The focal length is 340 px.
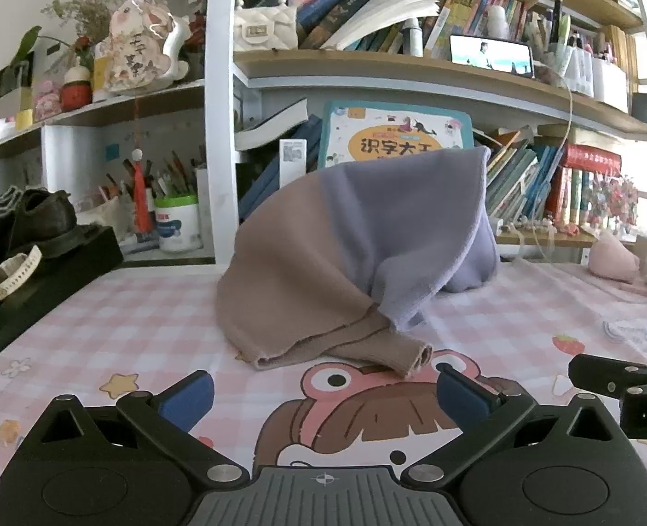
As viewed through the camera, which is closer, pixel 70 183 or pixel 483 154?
pixel 483 154

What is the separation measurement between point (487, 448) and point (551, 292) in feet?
1.365

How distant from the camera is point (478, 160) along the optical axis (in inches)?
11.31

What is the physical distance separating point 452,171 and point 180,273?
0.379 metres

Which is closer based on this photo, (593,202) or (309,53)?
(309,53)

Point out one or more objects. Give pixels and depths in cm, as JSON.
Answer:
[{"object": "tan sleeve cuff", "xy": [418, 356], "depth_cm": 22.8}, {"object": "black box", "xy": [36, 284], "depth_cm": 32.5}, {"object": "pink checked tablecloth", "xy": [142, 321], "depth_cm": 32.0}, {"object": "two-tone garment", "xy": [349, 252], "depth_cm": 34.8}]

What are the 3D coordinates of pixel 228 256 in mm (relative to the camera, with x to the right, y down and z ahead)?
(-144, -11, 506)

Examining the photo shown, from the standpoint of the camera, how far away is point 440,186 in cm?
31.6

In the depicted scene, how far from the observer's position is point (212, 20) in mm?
396

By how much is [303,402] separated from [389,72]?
0.516m

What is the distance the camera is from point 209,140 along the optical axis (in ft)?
1.491

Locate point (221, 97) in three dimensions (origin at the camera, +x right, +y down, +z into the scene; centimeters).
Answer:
(-14.5, -23.8, 43.6)

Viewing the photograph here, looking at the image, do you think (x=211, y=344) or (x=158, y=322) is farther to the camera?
(x=158, y=322)

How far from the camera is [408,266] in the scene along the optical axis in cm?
28.0

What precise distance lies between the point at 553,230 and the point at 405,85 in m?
0.381

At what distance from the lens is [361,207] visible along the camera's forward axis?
1.168 ft

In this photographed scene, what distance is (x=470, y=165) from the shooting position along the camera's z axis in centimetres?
29.2

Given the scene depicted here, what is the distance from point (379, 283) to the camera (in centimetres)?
28.7
